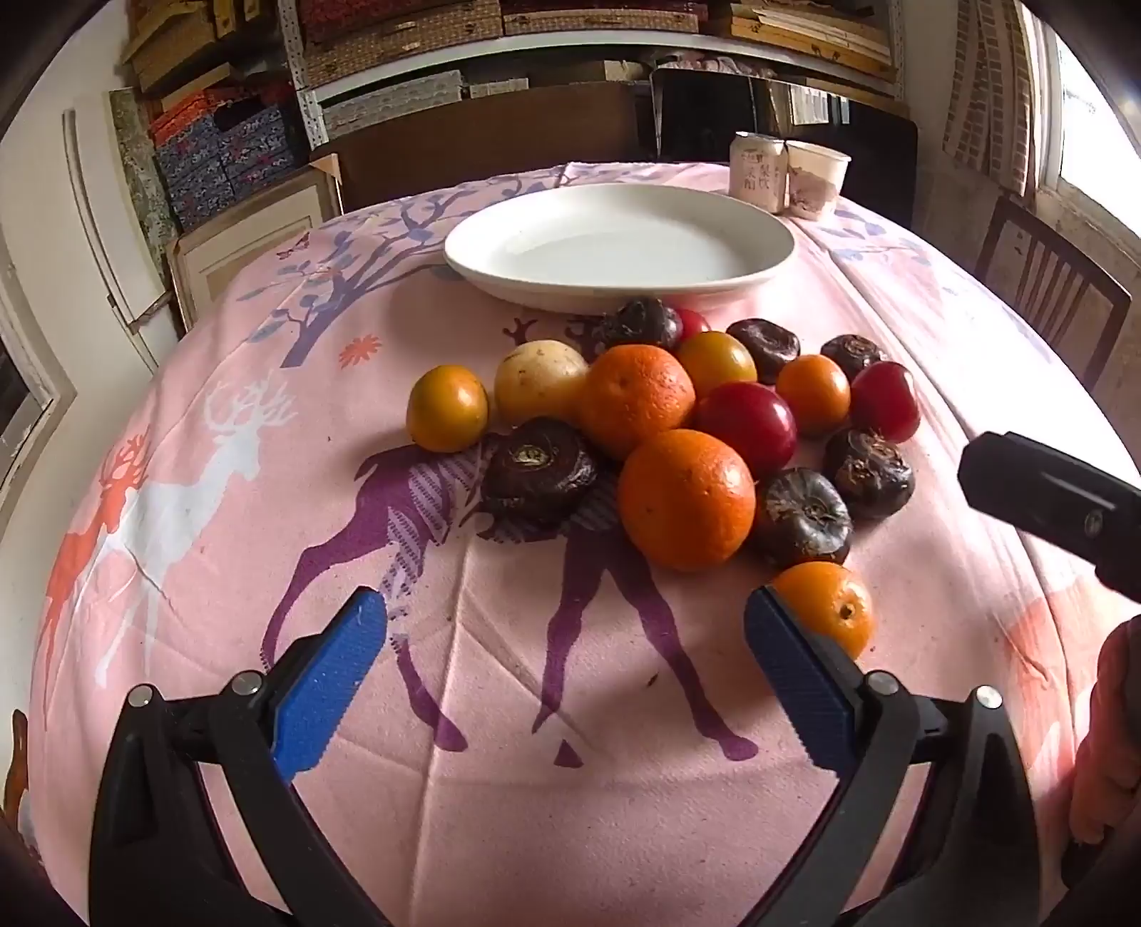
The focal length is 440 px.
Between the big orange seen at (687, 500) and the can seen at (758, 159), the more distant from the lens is the can.
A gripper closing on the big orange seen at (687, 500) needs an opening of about 4 centimeters.
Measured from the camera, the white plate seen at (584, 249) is 31 centimeters away.
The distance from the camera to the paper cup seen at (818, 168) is 31 centimeters.
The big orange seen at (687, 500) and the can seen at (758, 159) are 42 centimeters apart.
